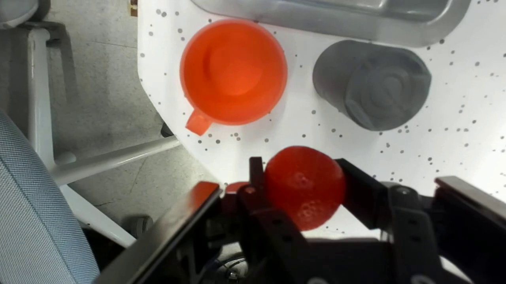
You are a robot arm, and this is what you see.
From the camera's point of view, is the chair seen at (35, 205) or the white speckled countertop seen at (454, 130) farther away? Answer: chair
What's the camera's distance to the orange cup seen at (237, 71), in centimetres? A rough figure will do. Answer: 19
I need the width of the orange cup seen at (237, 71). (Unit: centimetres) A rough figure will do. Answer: 6
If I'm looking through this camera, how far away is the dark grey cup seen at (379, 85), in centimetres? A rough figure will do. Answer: 14
